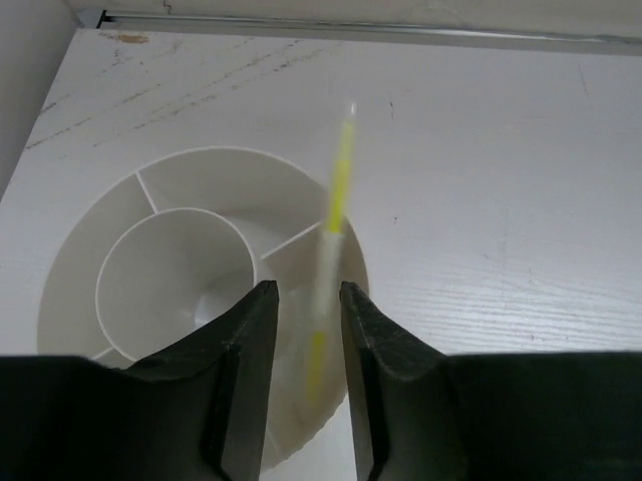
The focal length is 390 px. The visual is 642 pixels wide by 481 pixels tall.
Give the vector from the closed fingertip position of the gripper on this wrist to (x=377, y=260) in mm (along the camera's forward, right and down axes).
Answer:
(115, 42, -7)

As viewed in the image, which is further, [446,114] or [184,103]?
[184,103]

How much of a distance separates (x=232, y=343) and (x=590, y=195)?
27.8 centimetres

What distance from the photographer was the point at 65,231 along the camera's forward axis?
0.29 meters

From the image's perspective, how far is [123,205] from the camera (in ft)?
0.62

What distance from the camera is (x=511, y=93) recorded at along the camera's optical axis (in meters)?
0.30

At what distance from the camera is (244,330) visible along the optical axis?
0.09m

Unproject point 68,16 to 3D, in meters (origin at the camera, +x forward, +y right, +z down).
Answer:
(0.377, -0.247, -0.223)

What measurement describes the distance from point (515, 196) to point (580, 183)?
0.153ft

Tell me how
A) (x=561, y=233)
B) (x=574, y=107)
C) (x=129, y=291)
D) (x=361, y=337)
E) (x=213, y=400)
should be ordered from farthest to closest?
1. (x=574, y=107)
2. (x=561, y=233)
3. (x=129, y=291)
4. (x=361, y=337)
5. (x=213, y=400)

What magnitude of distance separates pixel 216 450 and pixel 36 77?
41.3 cm

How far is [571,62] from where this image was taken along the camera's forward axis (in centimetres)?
30.4

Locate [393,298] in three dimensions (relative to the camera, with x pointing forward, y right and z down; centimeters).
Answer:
(25.5, 4.5, 3.4)

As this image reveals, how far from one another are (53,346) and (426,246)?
0.702ft

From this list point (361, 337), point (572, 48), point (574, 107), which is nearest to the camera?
point (361, 337)

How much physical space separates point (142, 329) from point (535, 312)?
22.6 centimetres

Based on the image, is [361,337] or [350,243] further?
[350,243]

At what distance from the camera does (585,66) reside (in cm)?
30.2

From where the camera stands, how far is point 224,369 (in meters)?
0.07

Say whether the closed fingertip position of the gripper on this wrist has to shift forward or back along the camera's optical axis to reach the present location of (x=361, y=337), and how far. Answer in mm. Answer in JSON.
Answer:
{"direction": "back", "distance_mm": 59}

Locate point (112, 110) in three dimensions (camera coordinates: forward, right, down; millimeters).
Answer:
(322, -175, -112)

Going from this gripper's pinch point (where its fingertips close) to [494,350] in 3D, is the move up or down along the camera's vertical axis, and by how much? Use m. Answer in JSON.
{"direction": "down", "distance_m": 0.048}

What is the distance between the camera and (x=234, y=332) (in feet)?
0.31

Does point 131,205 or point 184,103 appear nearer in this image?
point 131,205

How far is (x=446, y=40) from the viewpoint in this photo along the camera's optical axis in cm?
32.8

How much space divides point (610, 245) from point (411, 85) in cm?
18.1

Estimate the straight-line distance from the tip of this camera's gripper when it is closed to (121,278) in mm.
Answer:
84
